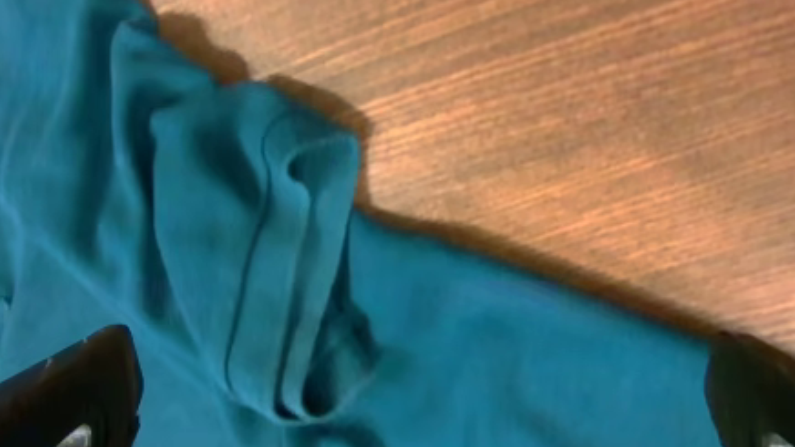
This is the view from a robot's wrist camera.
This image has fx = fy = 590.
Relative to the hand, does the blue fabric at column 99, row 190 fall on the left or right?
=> left
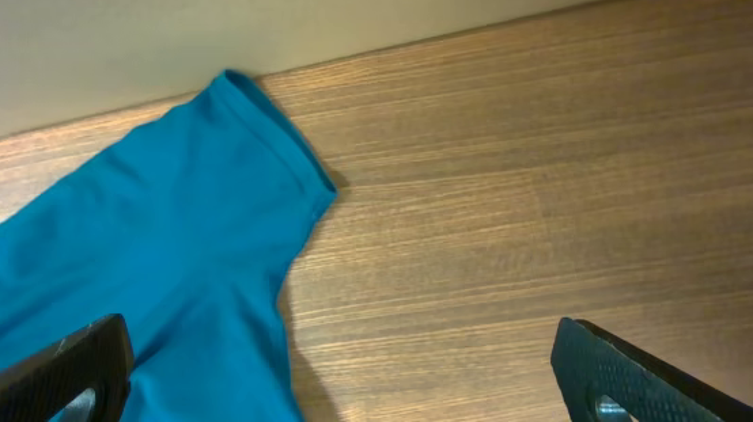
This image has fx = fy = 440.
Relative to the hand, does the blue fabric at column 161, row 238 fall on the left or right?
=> left
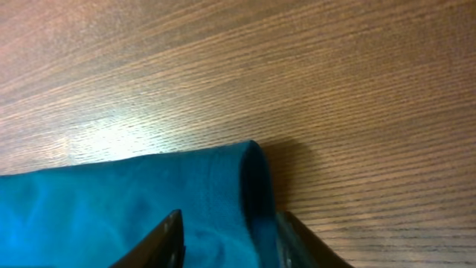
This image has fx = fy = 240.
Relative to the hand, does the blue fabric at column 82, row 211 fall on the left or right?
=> left
